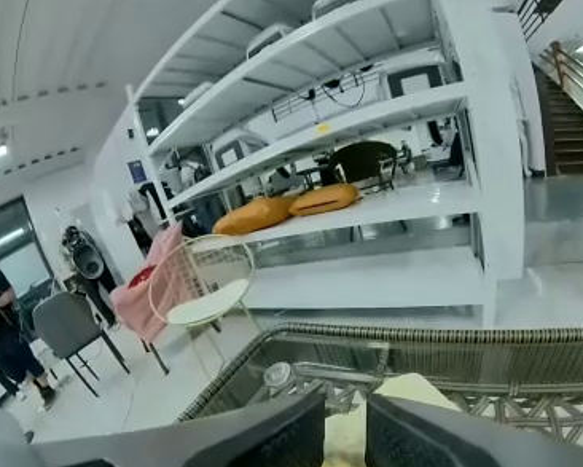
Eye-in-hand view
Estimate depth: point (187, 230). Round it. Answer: 4.4m
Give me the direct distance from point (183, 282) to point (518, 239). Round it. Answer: 2.2m
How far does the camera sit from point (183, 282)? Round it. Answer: 1.7m
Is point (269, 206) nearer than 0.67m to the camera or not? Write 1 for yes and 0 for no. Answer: 0
